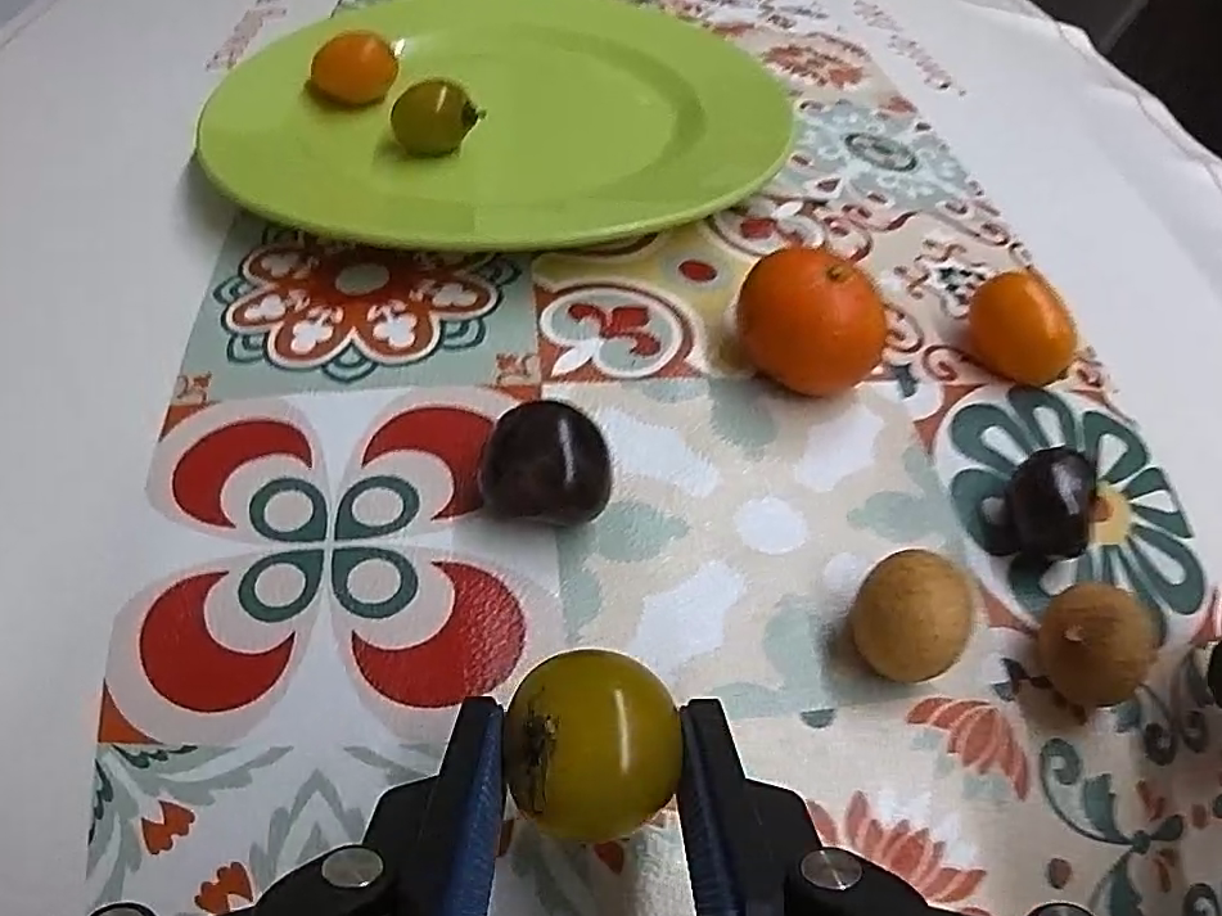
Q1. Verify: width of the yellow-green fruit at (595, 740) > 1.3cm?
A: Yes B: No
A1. A: Yes

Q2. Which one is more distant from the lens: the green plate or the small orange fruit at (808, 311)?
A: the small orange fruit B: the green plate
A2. B: the green plate

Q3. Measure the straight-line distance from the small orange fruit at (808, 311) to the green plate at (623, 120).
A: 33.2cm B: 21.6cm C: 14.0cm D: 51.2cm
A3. C: 14.0cm

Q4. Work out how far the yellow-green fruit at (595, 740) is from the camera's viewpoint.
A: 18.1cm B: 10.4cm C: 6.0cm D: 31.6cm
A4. B: 10.4cm

